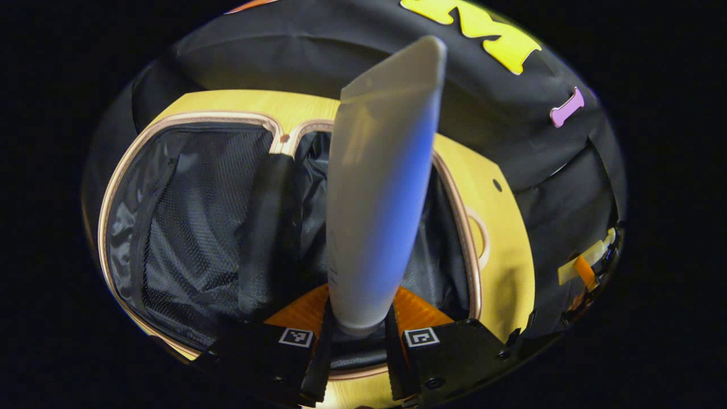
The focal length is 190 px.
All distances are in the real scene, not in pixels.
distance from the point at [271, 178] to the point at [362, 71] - 31.7 cm.
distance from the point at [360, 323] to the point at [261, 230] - 10.6 cm.
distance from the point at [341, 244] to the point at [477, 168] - 57.0 cm.
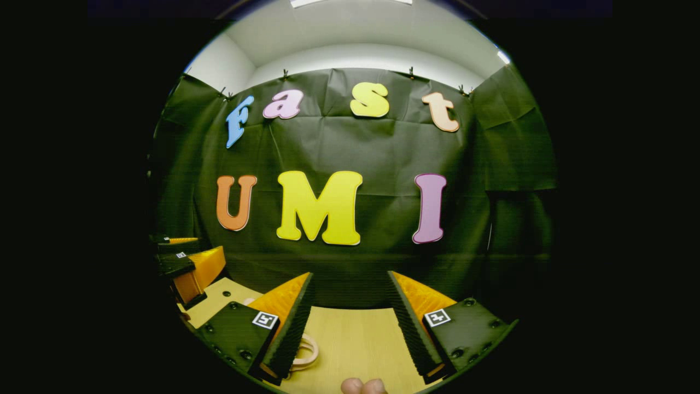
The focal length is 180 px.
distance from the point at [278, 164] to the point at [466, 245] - 104.3 cm.
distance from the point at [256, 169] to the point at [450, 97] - 120.6 cm.
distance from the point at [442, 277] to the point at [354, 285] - 45.7 cm.
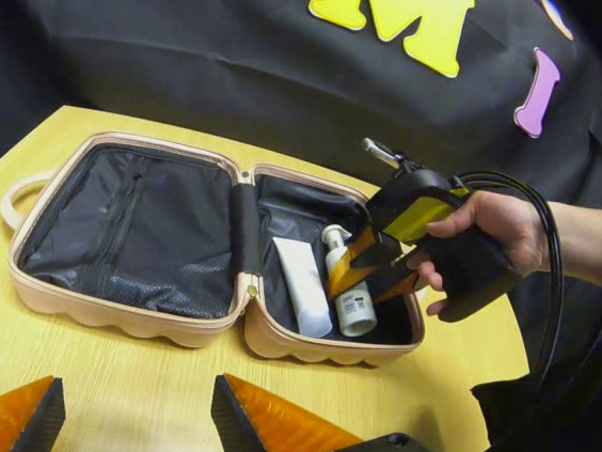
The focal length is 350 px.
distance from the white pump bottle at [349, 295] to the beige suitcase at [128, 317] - 23.6 cm.
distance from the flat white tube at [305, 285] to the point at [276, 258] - 5.8 cm.
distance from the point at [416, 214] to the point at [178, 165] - 29.6 cm.
